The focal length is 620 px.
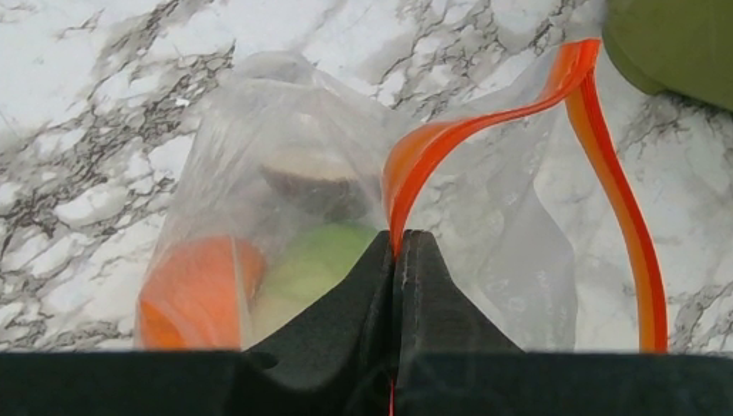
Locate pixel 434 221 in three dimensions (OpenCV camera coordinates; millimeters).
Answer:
(44, 8, 386)

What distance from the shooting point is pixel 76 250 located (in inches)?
14.70

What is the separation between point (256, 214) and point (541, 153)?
0.636 feet

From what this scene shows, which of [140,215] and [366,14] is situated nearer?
[140,215]

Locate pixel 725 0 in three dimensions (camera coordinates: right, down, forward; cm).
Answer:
(20.9, -12.1, 33.1)

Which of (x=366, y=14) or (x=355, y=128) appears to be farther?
(x=366, y=14)

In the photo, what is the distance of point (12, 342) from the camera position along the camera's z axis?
0.35 m

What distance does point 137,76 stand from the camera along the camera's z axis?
0.41 m

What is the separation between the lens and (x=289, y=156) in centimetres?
38.9

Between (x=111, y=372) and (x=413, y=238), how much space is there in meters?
0.10

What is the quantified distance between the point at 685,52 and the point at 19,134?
1.394 feet

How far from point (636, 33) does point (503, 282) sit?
0.649 feet

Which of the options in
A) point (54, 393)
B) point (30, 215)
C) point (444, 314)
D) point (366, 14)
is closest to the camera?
point (54, 393)

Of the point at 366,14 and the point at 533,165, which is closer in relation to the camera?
the point at 533,165

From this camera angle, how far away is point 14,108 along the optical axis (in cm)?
39.9

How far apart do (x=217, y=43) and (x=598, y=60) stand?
0.919 feet

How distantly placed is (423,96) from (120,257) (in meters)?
0.22

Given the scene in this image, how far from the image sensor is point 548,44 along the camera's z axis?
0.45 metres

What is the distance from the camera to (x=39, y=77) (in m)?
0.41

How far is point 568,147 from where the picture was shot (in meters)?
0.42

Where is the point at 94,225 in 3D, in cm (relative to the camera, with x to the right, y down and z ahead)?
(-15.7, 1.0, 37.9)

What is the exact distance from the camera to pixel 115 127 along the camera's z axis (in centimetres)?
40.1

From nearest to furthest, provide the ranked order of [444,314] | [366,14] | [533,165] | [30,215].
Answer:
[444,314]
[30,215]
[533,165]
[366,14]
